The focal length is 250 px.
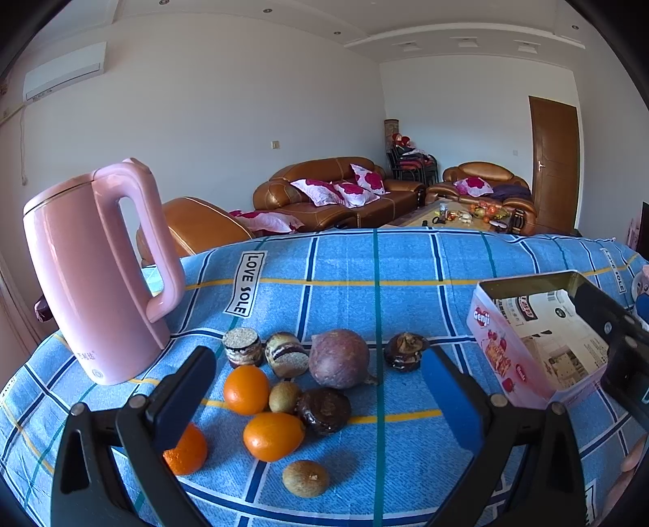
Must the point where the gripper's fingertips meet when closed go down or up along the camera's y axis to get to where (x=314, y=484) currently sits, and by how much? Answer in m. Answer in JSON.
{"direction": "down", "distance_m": 0.082}

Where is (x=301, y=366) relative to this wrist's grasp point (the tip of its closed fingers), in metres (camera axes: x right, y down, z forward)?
(-0.013, 0.040, 0.070)

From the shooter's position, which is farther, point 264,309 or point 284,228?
point 284,228

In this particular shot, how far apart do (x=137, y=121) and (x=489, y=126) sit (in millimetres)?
4518

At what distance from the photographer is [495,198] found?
2475 mm

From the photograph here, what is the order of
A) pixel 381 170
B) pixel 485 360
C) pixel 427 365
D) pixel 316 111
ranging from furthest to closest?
pixel 381 170 → pixel 316 111 → pixel 485 360 → pixel 427 365

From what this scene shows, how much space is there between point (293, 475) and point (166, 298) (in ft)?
0.665

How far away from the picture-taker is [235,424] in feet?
0.521

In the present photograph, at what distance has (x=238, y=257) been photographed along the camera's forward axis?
323mm

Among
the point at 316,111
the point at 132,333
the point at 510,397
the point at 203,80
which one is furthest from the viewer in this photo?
the point at 316,111

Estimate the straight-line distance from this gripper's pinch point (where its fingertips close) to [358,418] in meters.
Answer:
0.081

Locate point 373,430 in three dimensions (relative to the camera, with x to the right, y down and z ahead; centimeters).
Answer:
(4.0, 10.8, 14.9)

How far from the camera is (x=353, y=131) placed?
3191 mm

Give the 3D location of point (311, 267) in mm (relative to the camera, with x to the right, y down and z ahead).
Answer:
(-7, -12, 300)

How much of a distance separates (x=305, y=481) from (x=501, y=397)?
11.0 centimetres

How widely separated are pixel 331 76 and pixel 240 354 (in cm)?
376.4

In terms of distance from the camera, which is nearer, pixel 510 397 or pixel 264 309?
pixel 510 397

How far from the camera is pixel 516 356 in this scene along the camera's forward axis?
137 mm

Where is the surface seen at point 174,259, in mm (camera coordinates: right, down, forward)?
(-140, -17, 214)

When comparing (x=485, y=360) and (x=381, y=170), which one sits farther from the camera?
(x=381, y=170)

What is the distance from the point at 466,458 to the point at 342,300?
202 mm

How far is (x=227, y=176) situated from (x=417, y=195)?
2369mm

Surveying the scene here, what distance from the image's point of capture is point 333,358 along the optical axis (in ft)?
0.543

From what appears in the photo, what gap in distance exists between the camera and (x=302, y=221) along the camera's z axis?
187.4cm

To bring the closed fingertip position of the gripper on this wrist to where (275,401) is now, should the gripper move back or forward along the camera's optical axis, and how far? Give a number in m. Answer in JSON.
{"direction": "forward", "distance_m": 0.028}

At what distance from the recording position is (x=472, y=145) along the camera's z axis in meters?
2.976

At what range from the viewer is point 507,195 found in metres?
2.387
